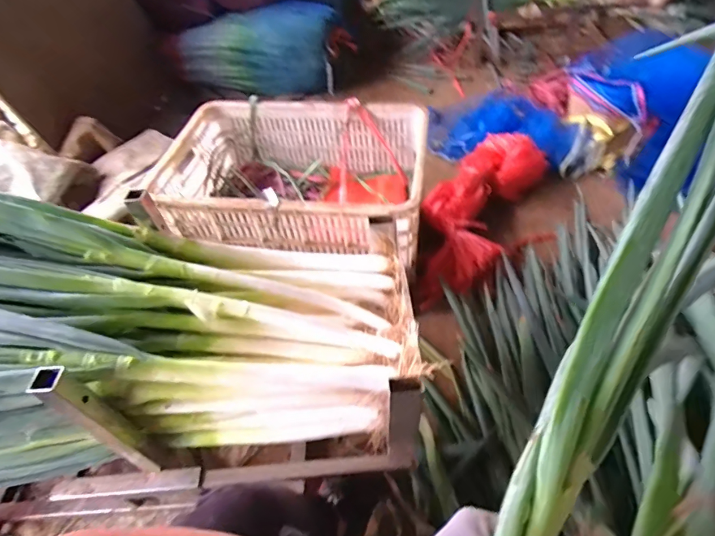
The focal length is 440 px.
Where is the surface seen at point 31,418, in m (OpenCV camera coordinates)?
(-0.352, 0.162, 0.494)

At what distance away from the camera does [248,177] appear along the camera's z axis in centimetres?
109.5

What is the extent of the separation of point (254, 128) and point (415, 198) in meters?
0.491

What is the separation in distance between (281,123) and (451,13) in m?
0.983

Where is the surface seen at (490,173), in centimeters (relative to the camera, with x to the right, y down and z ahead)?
(34.2, -24.4, 111.6)

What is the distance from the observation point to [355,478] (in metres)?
0.677

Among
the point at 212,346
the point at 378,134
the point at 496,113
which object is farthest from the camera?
the point at 496,113

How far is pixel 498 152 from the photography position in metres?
1.185

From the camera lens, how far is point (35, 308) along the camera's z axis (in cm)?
54.1

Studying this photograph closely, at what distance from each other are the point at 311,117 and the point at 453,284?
1.587ft

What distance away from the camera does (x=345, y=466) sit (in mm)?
595

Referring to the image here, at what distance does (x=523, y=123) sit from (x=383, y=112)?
0.570m

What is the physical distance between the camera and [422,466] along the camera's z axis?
745mm

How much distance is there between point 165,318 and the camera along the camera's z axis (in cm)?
56.4

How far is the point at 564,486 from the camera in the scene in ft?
0.925

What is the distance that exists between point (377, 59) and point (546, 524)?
164.6 cm

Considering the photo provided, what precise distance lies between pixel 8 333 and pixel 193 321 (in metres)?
0.184

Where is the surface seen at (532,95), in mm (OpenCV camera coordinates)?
(580, -572, 1434)

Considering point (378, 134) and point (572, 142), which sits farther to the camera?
point (572, 142)

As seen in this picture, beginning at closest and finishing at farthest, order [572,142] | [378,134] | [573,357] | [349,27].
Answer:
[573,357] < [378,134] < [572,142] < [349,27]

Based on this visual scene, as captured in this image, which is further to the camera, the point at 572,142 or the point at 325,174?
the point at 572,142

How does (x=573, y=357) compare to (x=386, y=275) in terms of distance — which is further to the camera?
(x=386, y=275)

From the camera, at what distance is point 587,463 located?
11.41 inches
